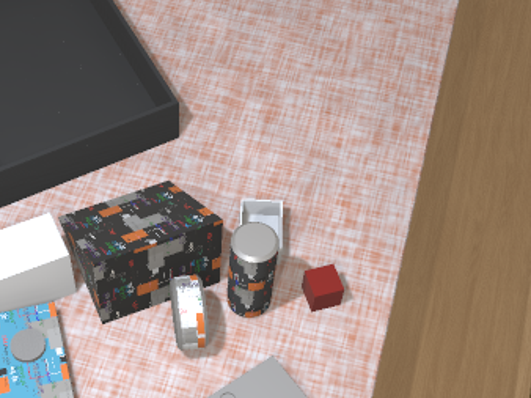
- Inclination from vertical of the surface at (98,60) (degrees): 90
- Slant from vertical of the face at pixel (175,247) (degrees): 0
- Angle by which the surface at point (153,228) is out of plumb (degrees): 50
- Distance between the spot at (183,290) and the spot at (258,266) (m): 0.09
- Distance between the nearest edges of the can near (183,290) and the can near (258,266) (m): 0.03
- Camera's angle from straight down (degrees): 35
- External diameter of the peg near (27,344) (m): 0.04
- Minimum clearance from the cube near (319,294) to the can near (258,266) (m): 0.04
